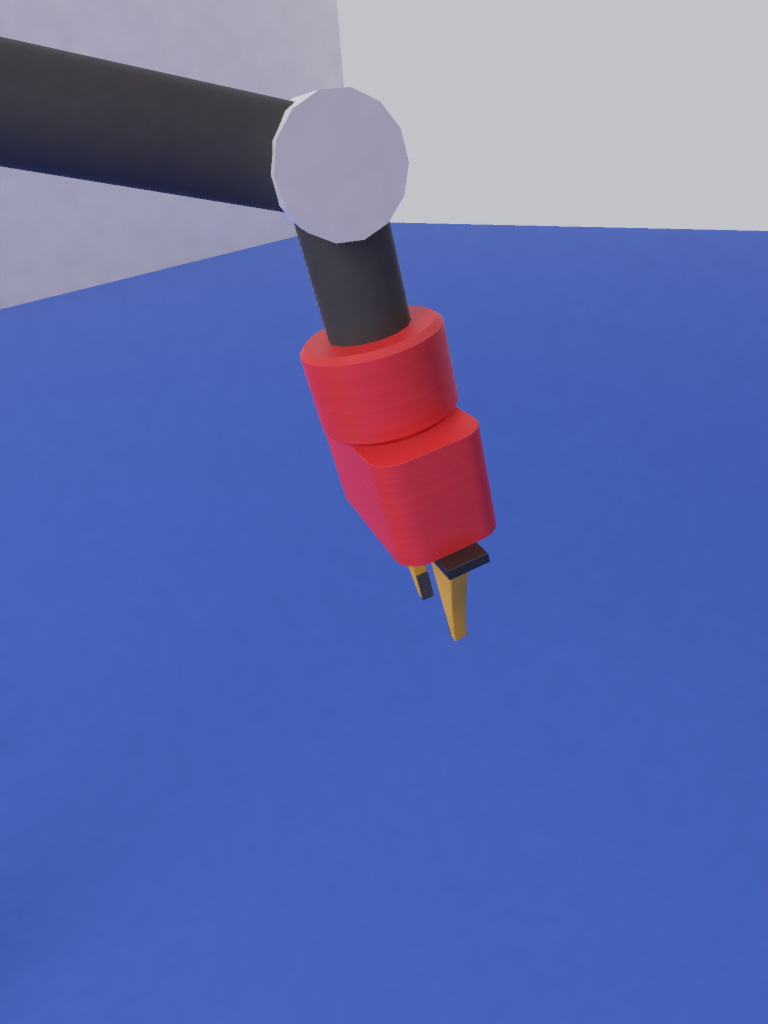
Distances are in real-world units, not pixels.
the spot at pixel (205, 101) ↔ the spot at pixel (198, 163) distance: 2 cm
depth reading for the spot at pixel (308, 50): 393 cm
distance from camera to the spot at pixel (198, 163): 24 cm
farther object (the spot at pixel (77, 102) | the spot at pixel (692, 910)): the spot at pixel (692, 910)
